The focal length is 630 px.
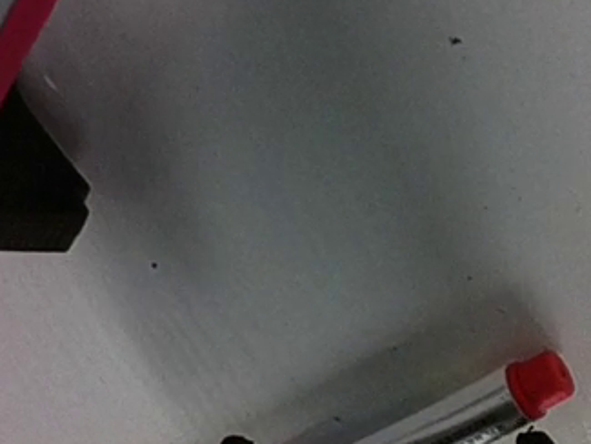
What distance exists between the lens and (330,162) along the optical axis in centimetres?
9.9

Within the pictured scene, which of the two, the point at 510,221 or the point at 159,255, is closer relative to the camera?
the point at 510,221

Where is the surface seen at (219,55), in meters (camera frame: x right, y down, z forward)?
(-0.013, -0.027, 0.099)

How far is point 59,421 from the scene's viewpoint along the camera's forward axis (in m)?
0.15

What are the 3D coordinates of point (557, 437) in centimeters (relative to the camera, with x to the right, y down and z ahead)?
(4.6, 4.0, 10.2)

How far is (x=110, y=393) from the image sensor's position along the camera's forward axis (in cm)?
13.7

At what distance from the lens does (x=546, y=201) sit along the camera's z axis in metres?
0.09

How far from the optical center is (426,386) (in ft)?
0.35

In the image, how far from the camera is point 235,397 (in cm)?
12.4

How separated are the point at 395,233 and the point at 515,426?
0.04 m

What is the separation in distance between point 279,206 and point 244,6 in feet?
0.11

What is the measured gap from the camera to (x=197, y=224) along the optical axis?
0.11m

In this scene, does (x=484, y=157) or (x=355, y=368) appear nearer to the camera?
(x=484, y=157)

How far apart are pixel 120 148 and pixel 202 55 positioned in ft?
0.08

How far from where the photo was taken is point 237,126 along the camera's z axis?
0.10 metres

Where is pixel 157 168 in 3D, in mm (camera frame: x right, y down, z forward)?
(-25, -9, 111)

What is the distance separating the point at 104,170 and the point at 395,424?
7.2 centimetres

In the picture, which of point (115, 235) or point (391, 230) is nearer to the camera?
point (391, 230)

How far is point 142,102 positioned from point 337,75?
1.43 inches

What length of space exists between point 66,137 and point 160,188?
0.90 inches

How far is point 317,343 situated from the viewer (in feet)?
0.37
